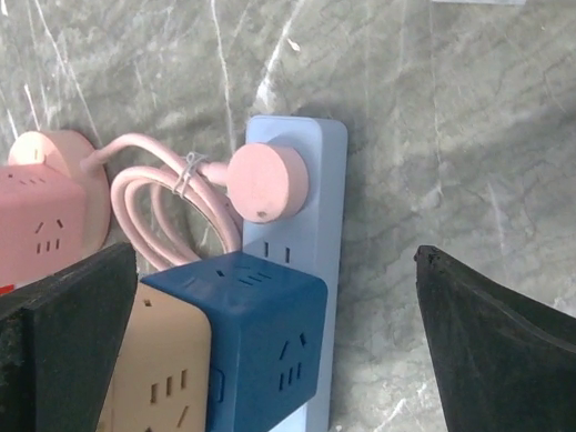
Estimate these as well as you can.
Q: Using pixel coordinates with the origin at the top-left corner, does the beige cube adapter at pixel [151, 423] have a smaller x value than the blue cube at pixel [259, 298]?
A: yes
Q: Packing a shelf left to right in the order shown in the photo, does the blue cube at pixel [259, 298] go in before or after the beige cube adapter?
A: after
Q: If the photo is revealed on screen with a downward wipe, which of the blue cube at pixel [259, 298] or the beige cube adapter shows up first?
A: the blue cube
